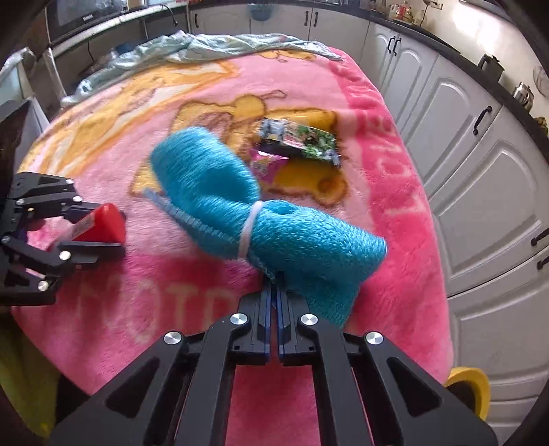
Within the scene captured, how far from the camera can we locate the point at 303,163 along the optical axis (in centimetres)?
18.6

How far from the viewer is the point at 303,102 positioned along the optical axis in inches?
9.44

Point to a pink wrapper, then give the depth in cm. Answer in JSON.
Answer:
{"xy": [269, 164], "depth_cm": 16.0}

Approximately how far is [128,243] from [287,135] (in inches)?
6.59

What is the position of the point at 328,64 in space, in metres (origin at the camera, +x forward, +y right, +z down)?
(0.327, 0.115, -0.330)

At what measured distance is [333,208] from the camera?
6.51 inches

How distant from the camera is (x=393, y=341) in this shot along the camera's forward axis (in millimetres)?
113

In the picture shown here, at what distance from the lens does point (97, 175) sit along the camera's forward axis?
17.3 cm

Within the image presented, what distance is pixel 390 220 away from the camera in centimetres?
16.3

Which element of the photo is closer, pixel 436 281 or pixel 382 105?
pixel 436 281

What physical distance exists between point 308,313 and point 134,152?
0.23m

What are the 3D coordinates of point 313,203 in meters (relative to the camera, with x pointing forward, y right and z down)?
(0.166, 0.033, -0.018)

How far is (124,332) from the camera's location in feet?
0.36

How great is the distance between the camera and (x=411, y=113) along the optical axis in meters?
0.73

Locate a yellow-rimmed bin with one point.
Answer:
(468, 384)

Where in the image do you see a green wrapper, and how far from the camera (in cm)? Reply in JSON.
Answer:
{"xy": [302, 138], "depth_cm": 18.7}

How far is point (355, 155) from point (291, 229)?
14.2 centimetres

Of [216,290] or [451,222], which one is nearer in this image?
[216,290]

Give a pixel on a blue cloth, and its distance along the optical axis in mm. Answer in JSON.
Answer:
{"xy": [260, 223], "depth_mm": 104}

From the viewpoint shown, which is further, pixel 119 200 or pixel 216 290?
pixel 119 200

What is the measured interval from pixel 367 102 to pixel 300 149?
0.18 meters
